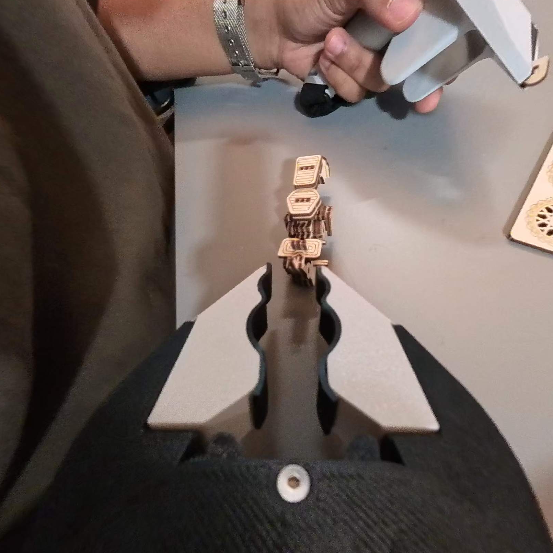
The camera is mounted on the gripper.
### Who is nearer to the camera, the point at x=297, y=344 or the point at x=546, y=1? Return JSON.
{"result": "point at x=297, y=344"}

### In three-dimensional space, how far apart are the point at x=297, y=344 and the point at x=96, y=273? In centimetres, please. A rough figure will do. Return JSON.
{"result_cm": 12}

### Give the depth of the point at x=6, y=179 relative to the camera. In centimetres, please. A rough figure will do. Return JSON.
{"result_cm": 13}

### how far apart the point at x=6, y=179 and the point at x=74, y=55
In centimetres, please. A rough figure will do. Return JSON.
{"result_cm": 9}

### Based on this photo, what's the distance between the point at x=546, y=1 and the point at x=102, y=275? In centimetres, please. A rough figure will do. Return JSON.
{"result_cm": 40}

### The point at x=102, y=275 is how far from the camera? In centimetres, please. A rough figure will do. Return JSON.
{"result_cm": 17}

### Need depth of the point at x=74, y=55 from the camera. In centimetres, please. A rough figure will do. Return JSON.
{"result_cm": 17}

